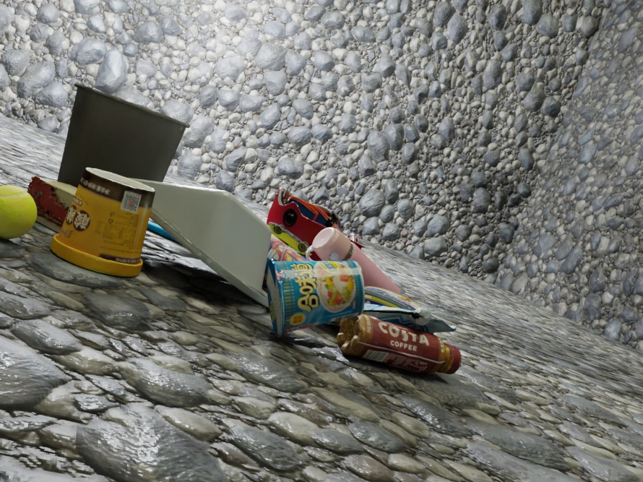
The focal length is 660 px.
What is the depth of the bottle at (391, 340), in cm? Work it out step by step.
Endpoints: (338, 330), (460, 362)
True size ≈ 16.9 cm
Size in pixels = √((460 - 338)² + (362 - 330)²) = 126 px
Distance from the camera = focal length · true size / size in pixels = 660 · 16.9 / 126 = 88.5 cm
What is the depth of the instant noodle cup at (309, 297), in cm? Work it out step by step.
Endpoints: (268, 297), (364, 297)
True size ≈ 12.0 cm
Size in pixels = 364 - 268 = 96 px
Distance from the camera = focal length · true size / size in pixels = 660 · 12.0 / 96 = 82.5 cm
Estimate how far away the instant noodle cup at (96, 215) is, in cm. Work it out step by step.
Endpoints: (121, 175), (90, 270)
True size ≈ 13.0 cm
Size in pixels = √((121 - 90)² + (270 - 175)²) = 100 px
Distance from the camera = focal length · true size / size in pixels = 660 · 13.0 / 100 = 85.8 cm
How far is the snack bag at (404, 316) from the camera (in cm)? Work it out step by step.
Endpoints: (365, 304), (455, 328)
True size ≈ 13.5 cm
Size in pixels = √((455 - 365)² + (328 - 304)²) = 93 px
Distance from the camera = focal length · true size / size in pixels = 660 · 13.5 / 93 = 95.8 cm
